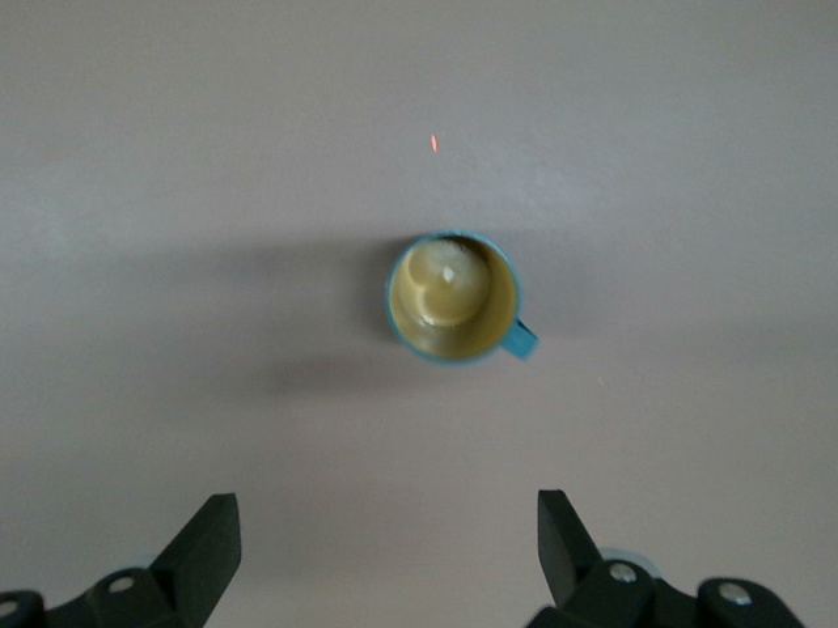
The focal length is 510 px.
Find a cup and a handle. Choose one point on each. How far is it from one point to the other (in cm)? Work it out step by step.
Cup: at (452, 293), depth ≈ 39.3 cm
Handle: at (519, 340), depth ≈ 34.2 cm
Offset in the image plane ≈ 5.4 cm
Depth offset = 39.3 - 34.2 = 5.1 cm
Total distance = √(offset in the image plane² + depth offset²) = √(5.4² + 5.1²) = 7.4 cm
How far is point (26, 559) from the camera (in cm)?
43.6
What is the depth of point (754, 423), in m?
0.413
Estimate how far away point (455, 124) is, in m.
0.373
